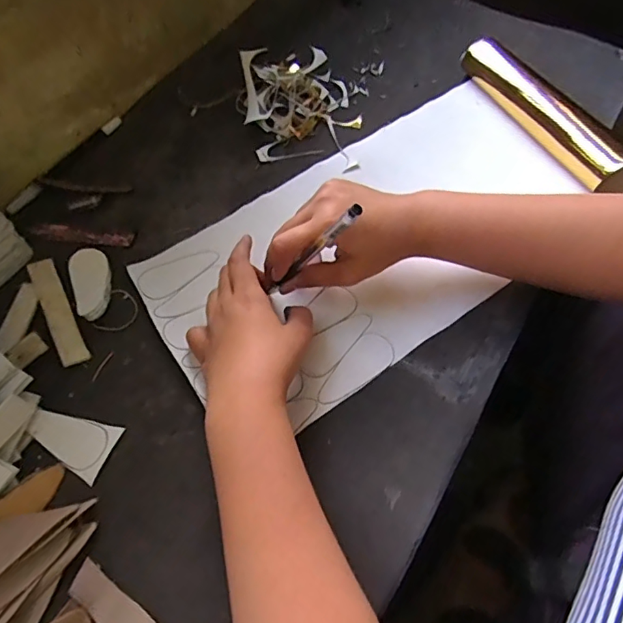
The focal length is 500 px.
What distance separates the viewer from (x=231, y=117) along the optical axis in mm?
522

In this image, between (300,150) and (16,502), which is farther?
(300,150)

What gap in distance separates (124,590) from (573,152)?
513mm

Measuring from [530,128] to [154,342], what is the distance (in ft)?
1.377

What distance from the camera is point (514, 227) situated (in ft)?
1.201

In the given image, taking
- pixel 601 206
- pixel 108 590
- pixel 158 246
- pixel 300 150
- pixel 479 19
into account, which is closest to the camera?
pixel 108 590

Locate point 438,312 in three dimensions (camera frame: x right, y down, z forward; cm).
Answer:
(10.5, 0.1, 41.4)

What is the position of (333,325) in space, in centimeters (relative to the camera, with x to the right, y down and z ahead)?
(1.8, 1.1, 40.8)

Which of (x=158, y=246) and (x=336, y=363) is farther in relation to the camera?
(x=158, y=246)

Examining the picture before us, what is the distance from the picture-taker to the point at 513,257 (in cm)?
37.5

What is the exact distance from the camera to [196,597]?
0.323 metres

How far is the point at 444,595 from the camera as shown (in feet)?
1.635

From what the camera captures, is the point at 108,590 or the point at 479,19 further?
the point at 479,19

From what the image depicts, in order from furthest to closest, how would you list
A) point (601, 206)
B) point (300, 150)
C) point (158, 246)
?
point (300, 150), point (158, 246), point (601, 206)

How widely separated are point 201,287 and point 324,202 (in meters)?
0.134

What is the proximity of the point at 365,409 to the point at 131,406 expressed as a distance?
0.587 feet

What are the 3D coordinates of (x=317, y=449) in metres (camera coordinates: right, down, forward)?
(0.004, 0.101, 0.365)

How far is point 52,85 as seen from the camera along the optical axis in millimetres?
455

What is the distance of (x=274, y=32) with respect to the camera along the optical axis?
0.571 m

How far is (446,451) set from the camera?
0.359m

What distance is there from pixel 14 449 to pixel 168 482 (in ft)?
0.374

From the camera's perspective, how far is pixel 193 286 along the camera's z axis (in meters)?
0.428

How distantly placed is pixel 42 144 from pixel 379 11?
0.427 meters
